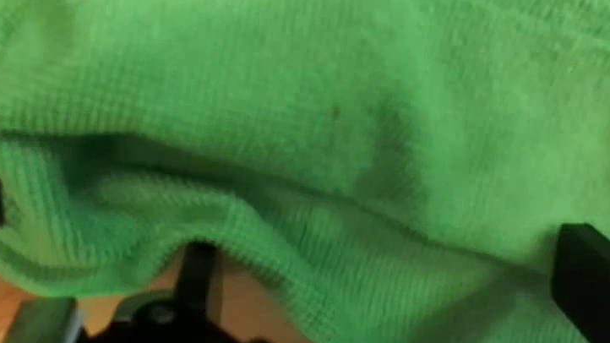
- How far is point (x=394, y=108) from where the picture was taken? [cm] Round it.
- Its depth is about 15 cm.
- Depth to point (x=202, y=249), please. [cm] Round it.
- Its depth is about 14 cm.
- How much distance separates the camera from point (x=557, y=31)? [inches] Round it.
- Its depth is about 6 in.
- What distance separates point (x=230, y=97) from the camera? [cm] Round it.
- That's 14 cm.
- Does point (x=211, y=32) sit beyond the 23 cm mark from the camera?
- no
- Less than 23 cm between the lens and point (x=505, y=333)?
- yes
